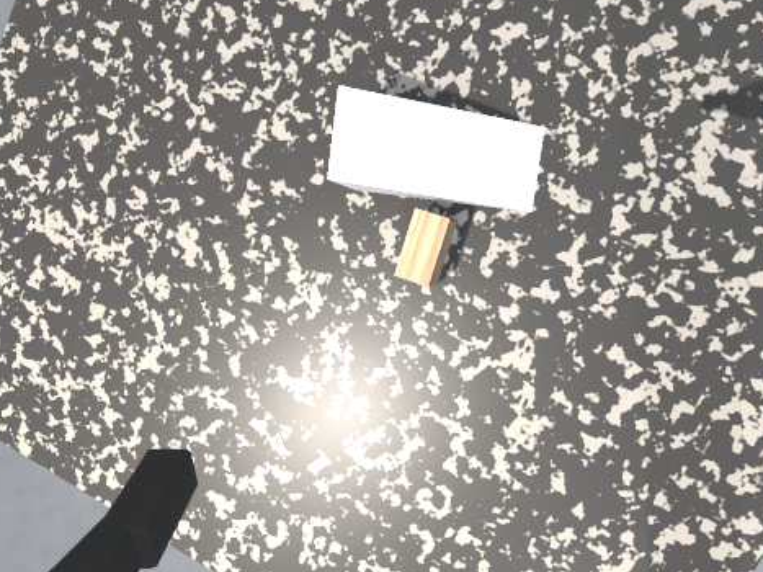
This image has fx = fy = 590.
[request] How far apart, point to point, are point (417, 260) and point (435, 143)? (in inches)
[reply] Roughly 3.2 in.
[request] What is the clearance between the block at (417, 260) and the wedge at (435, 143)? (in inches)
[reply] Roughly 0.4 in.
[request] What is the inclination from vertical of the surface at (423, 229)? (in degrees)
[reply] Roughly 90 deg.
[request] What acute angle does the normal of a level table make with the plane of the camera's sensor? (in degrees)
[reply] Roughly 75 deg.
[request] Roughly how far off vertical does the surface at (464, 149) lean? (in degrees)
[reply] Roughly 65 deg.
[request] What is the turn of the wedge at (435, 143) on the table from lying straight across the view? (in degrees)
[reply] Roughly 8 deg.
